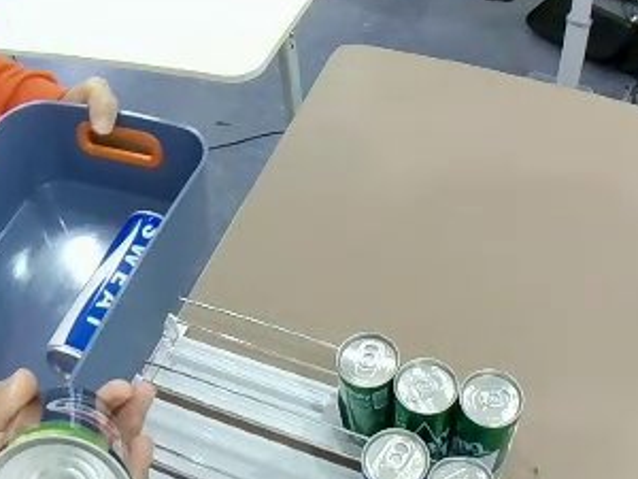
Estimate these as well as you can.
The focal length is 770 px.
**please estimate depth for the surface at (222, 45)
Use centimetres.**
It's roughly 115.1 centimetres from the lens.

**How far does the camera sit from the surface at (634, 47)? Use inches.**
98.8 inches or so.

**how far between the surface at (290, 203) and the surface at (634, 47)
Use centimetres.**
It comes to 206.7 centimetres.

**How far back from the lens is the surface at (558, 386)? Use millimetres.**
It's 740 millimetres away.

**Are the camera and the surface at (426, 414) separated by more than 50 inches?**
No.

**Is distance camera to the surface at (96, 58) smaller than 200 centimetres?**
Yes.

